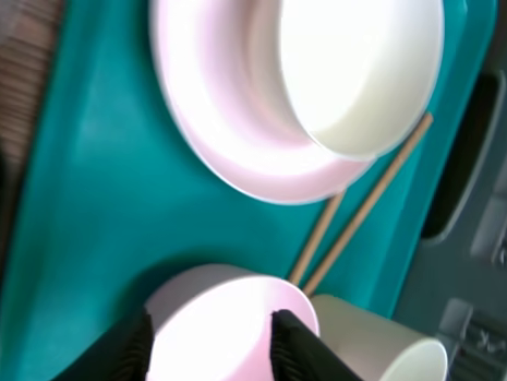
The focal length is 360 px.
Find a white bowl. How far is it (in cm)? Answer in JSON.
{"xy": [346, 55], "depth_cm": 23.1}
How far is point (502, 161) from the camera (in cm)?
27.4
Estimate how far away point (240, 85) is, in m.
0.203
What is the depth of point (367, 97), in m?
0.235
